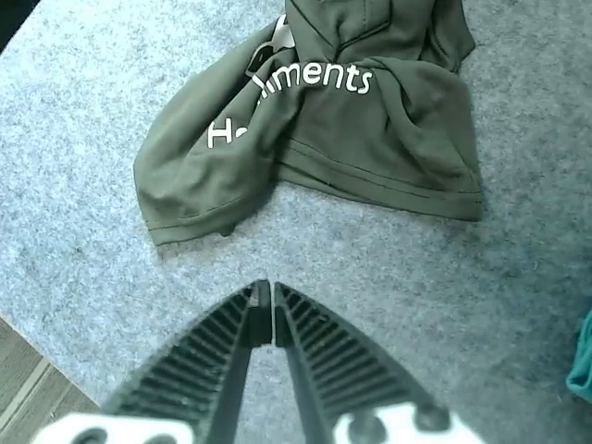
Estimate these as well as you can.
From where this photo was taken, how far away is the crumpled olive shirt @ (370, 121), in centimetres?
26.7 centimetres
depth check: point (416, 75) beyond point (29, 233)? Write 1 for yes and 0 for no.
0
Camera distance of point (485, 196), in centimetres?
27.7 centimetres
